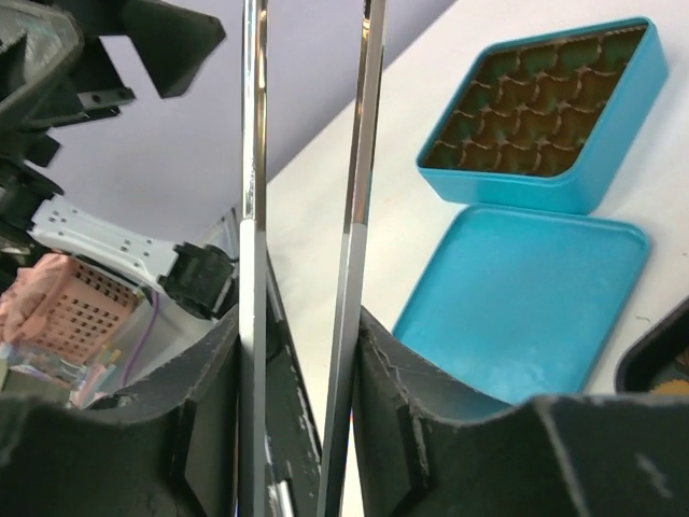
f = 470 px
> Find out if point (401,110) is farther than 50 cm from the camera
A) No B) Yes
B) Yes
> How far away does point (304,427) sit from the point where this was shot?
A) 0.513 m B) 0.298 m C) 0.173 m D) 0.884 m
A) 0.513 m
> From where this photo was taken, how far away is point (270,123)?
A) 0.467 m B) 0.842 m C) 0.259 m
B) 0.842 m
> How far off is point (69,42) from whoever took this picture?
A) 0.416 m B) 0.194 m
B) 0.194 m
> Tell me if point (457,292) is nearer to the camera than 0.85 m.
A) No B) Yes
B) Yes
